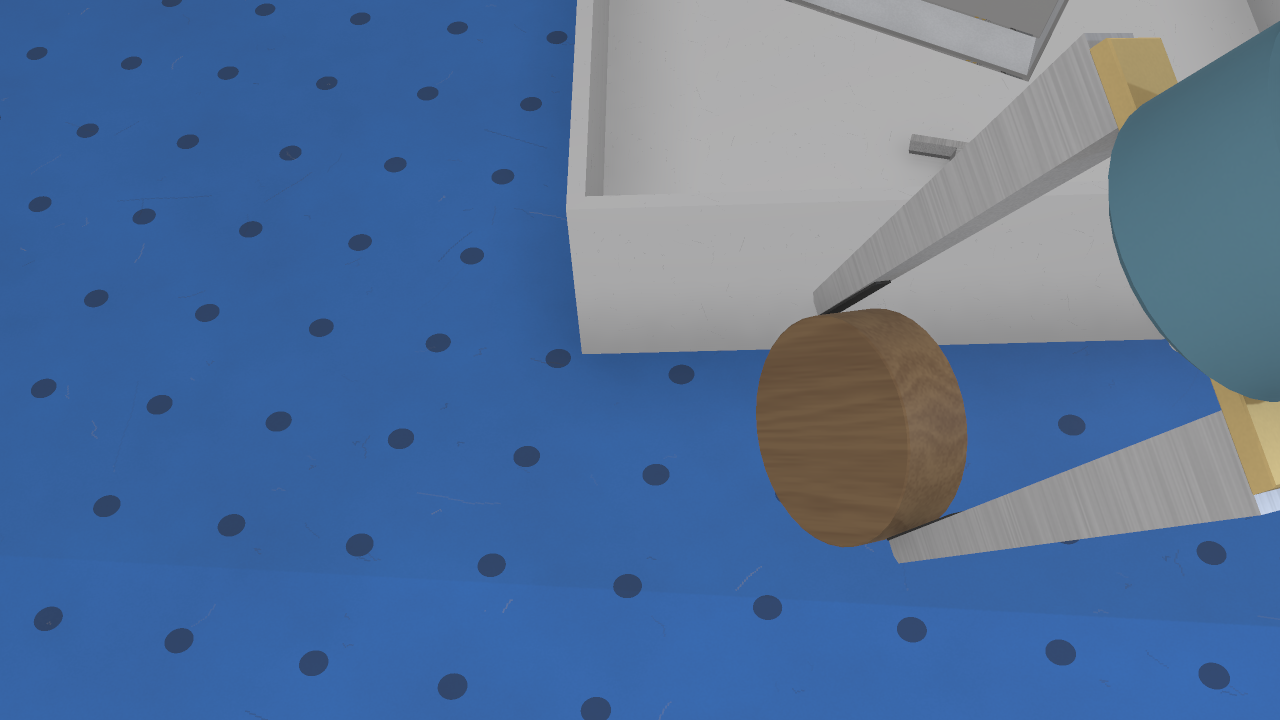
distance from the spot at pixel [516, 419] to the cylinder at [860, 426]: 0.202 meters
farther from camera (the spot at pixel [1089, 334] vs the cylinder at [860, 426]): The spot at pixel [1089, 334]
line length the spot at pixel [1161, 716] to the spot at pixel [1089, 334]: 0.156 meters
viewer distance to the spot at pixel [928, 617]: 0.530 meters
